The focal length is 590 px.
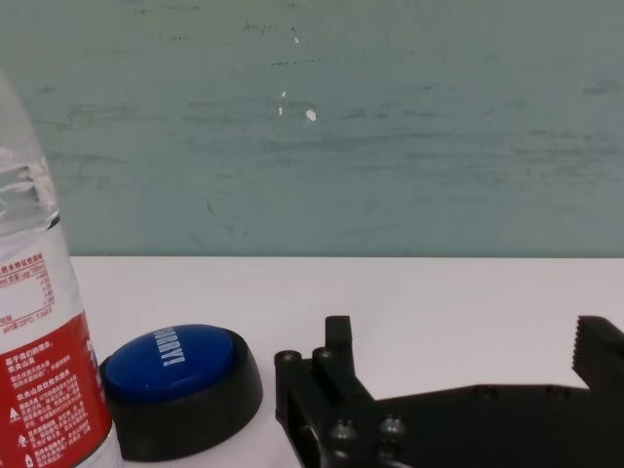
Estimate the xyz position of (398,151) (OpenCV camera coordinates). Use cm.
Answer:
(6.2, -7.2, 47.0)

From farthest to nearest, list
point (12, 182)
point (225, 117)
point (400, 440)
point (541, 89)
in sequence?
point (225, 117), point (541, 89), point (12, 182), point (400, 440)

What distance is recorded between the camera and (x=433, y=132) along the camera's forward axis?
0.457m

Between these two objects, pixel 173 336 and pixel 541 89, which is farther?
pixel 541 89

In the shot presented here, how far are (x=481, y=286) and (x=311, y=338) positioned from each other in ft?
0.445

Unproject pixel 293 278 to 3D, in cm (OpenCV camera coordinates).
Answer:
(-2.2, 2.9, 48.1)

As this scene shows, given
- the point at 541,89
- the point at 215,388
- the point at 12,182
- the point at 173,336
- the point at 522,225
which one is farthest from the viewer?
the point at 522,225

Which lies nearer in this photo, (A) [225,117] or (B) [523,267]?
(B) [523,267]

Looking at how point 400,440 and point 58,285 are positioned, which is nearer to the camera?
point 400,440

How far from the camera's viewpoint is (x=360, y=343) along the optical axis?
36.8 centimetres

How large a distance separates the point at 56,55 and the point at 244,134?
7.28 inches

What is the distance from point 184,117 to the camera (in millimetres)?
512

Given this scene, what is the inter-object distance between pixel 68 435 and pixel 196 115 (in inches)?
13.43

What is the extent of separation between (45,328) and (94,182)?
382mm

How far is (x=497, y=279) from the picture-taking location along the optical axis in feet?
1.438

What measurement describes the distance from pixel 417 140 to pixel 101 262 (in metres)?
0.320

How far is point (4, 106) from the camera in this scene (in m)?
0.203

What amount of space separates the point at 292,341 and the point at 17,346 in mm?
200

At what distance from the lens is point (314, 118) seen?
48.0cm

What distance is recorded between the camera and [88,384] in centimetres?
22.7

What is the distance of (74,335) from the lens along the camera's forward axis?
0.722 feet

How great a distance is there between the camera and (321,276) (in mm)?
477

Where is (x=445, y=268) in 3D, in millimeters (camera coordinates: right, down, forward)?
(98, 21, 466)
